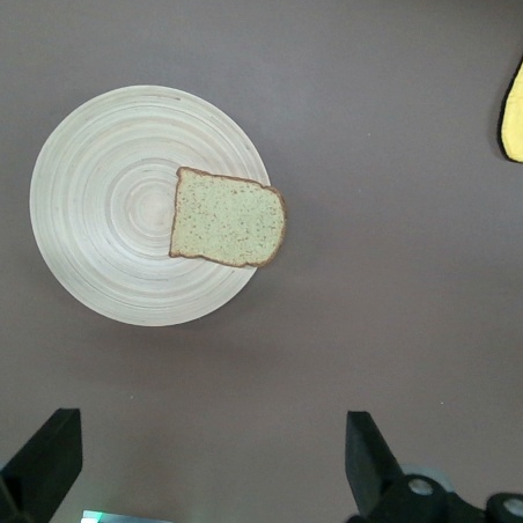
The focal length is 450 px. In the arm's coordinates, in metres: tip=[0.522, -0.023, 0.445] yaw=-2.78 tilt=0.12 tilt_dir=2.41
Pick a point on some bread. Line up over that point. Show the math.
Bread: pixel (229, 219)
Where the gripper would land: (217, 236)
Offset right in the image ≈ 0.017 m
Offset up in the image ≈ 0.021 m
Image right, in the arm's axes = (cos(yaw), sin(yaw)) = (cos(-2.78), sin(-2.78)) = (-0.935, -0.354)
Image up, in the arm's axes = (-sin(yaw), cos(yaw)) = (0.354, -0.935)
Move = offset right * image right + offset up * image up = 0.017 * (-0.935, -0.354) + 0.021 * (0.354, -0.935) = (-0.008, -0.026) m
Target = tip + move = (0.522, -0.023) + (-0.008, -0.026) = (0.514, -0.049) m
Distance to move = sqrt((-0.008)^2 + (-0.026)^2) = 0.027 m
Lined up already (within 0.02 m)? 0.027 >= 0.02, so no
